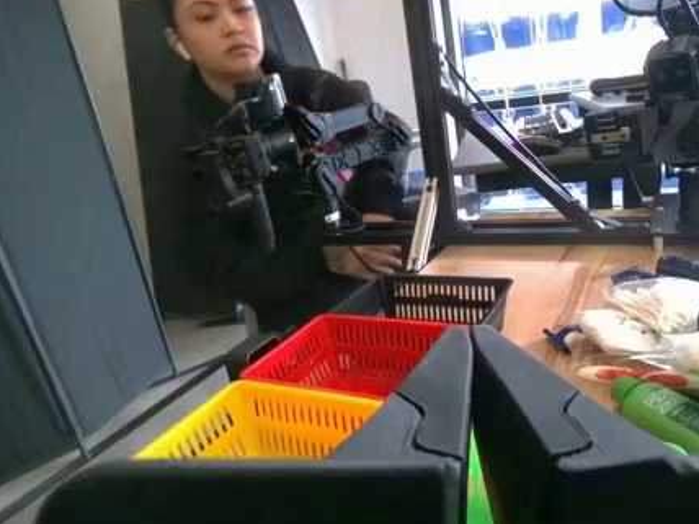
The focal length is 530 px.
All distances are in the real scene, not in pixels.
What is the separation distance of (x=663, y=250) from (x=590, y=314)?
10.64 inches

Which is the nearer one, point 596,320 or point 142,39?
point 596,320

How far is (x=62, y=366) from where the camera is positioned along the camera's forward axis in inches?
71.86

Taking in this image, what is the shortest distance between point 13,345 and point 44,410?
229 mm

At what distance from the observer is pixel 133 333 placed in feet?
6.91

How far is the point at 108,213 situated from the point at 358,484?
2.18 metres

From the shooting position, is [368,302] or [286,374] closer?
[286,374]

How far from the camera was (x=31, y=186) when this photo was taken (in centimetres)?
176.1

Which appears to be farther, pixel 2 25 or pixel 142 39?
pixel 142 39

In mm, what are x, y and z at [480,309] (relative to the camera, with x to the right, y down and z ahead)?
(134, 48, 523)

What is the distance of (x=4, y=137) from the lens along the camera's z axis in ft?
5.53

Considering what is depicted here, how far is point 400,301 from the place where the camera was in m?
0.57

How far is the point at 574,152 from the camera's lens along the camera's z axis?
101.0cm

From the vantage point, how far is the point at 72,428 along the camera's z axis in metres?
1.82

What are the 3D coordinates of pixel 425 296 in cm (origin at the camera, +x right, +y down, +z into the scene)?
(8.2, 3.6, 55.8)

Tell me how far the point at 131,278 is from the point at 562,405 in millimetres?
2211

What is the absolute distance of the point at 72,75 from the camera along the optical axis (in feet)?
6.28

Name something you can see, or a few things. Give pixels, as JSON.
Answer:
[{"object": "person", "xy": [222, 38]}]
